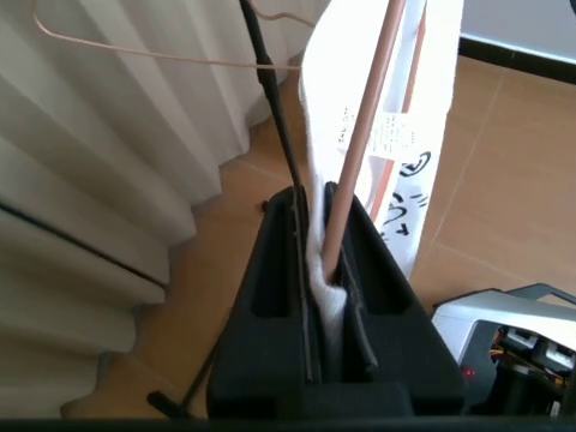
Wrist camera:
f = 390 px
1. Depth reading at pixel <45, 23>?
0.70m
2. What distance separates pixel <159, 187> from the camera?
1.21m
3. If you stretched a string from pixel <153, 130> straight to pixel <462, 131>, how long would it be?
1.14m
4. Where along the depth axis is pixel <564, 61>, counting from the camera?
1.45m
